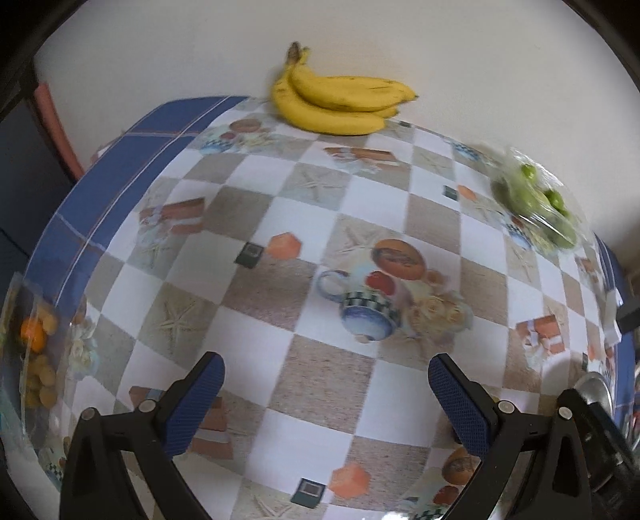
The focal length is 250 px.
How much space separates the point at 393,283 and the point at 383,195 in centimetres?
10.3

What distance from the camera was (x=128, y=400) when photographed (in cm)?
14.2

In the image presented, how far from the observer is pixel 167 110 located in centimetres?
34.8

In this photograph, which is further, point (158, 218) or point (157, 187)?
point (157, 187)

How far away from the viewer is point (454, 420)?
7.7 cm

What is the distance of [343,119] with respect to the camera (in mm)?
275

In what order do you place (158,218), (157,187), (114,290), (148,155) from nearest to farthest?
(114,290) < (158,218) < (157,187) < (148,155)

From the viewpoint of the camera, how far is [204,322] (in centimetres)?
18.0

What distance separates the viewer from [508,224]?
25.1 cm

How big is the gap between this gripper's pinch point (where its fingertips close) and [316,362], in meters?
0.051

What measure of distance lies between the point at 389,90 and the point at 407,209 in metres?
0.192

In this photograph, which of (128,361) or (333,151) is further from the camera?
(333,151)

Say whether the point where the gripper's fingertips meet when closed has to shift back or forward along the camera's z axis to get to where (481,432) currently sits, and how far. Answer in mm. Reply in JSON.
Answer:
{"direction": "back", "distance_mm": 73}

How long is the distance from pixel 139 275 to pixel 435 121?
46.8 centimetres

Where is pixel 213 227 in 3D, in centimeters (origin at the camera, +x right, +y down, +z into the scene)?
(-10.7, -5.3, 21.7)

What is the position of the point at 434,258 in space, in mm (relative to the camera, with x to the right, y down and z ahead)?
(105, -22, 218)

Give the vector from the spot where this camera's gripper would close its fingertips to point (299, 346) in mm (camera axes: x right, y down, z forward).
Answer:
(-19, 13, 48)

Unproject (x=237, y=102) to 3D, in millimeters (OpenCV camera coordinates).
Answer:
(-158, -327, 340)

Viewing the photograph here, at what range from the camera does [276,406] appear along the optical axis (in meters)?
0.158

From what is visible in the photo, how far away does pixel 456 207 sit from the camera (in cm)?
25.1

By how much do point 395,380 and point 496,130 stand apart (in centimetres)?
41.9

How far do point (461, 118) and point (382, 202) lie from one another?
9.97 inches

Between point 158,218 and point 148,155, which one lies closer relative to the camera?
point 158,218

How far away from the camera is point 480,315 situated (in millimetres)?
196

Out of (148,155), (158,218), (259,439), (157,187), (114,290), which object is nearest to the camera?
(259,439)

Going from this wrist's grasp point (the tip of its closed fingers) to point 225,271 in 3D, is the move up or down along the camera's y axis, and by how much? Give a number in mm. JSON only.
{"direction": "up", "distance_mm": 43}

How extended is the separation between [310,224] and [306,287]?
63mm
